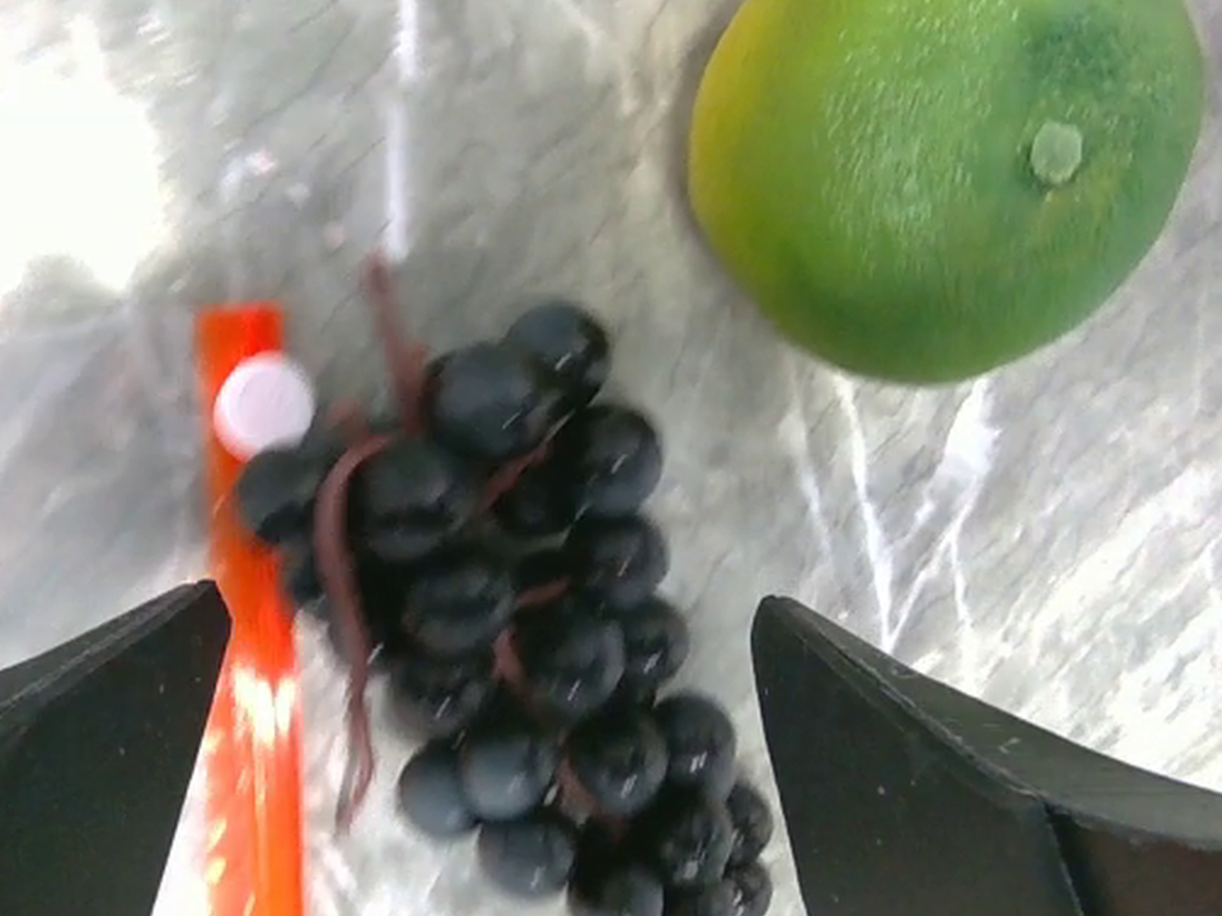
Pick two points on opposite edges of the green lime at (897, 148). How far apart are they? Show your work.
Real size ~ 7.3 cm
Edges: (683, 148), (1194, 148)
Size in the image = 1194 - 683 = 511 px
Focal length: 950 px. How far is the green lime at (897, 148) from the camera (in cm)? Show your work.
Depth = focal length * real size / size in the image = 950 * 7.3 / 511 = 13.6 cm
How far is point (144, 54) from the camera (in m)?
0.142
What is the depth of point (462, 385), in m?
0.140
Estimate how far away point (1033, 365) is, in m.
0.206
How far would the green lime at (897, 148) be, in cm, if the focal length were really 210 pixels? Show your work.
Depth = focal length * real size / size in the image = 210 * 7.3 / 511 = 3.0 cm
